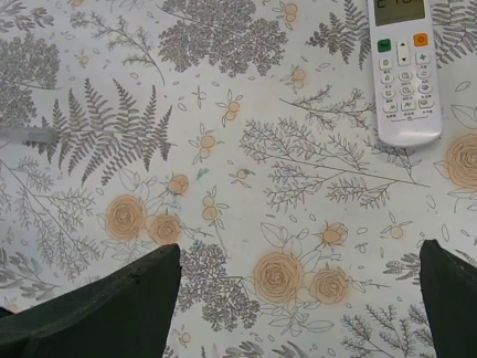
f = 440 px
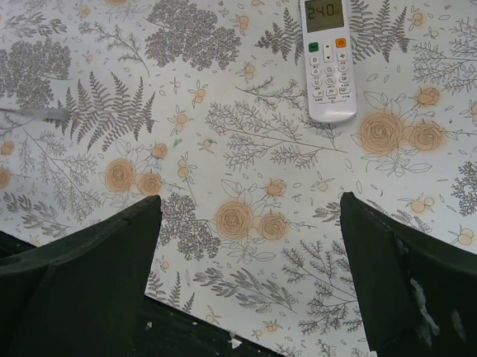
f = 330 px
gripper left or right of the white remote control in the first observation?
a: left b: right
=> a: left
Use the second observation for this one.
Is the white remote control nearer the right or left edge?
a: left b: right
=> b: right
